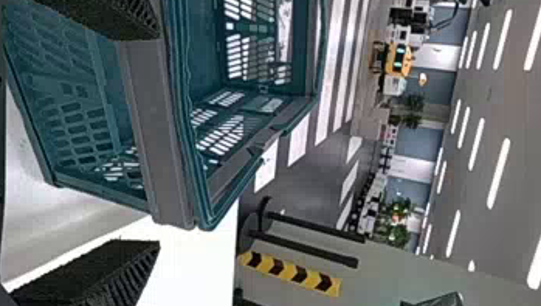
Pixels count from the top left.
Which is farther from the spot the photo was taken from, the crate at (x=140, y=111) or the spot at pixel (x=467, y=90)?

The spot at pixel (x=467, y=90)

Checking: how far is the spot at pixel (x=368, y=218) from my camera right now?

Approx. 9.47 meters

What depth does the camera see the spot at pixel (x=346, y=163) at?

Approx. 6.80 meters

